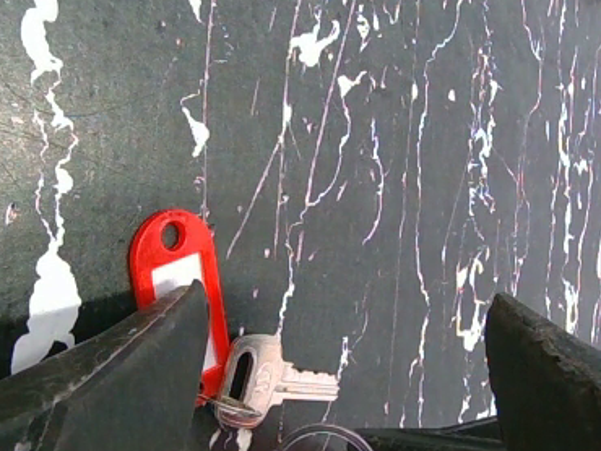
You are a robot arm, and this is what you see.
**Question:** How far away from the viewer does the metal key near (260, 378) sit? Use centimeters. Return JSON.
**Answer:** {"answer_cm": 16.0}

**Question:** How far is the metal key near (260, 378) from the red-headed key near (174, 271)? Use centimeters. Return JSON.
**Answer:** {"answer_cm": 3.5}

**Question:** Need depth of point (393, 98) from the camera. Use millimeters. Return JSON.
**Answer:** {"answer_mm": 212}

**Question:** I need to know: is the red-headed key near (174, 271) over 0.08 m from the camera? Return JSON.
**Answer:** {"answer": true}

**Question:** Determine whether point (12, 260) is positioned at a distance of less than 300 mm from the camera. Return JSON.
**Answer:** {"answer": true}

